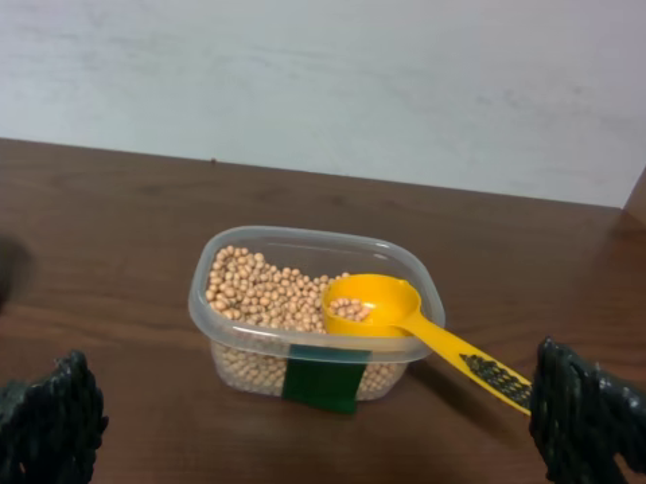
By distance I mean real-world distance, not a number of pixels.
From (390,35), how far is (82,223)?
0.410 metres

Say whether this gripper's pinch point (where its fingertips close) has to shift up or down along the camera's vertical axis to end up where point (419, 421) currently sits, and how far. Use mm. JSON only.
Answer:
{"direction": "down", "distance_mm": 84}

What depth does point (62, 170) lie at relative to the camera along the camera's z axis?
507 millimetres

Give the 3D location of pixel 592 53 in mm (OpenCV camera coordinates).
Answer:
(341, -240, 562)

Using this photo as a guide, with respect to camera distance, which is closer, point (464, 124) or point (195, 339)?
point (195, 339)

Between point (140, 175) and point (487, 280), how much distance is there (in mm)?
418

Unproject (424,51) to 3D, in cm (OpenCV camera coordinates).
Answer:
(12.5, -23.6, 54.4)

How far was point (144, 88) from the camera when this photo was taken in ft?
1.757

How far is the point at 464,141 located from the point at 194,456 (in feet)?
1.715

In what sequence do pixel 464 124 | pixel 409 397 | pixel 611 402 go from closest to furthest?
1. pixel 611 402
2. pixel 409 397
3. pixel 464 124

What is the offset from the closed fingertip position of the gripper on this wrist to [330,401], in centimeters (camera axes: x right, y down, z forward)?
(0.9, 6.9, 18.8)

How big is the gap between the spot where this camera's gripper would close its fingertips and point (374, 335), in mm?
176

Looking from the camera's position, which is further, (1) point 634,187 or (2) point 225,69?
(1) point 634,187

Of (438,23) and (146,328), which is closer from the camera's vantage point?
(146,328)

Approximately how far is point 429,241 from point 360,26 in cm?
27.0

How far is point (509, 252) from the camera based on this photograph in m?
0.513

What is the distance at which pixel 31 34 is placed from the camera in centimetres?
49.2

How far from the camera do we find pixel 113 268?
1.217 feet

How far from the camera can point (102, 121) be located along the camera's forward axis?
1.810ft

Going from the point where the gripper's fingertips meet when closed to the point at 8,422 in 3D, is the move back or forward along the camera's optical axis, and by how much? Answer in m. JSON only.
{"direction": "back", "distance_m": 0.025}

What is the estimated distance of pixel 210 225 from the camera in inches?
17.98

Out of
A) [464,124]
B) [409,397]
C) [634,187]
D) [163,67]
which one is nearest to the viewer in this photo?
[409,397]

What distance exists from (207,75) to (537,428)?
1.774ft

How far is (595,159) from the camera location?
0.639 metres

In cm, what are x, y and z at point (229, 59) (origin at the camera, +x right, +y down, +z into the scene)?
(-11.5, -22.3, 52.8)

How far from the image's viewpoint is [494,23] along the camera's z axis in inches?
21.01
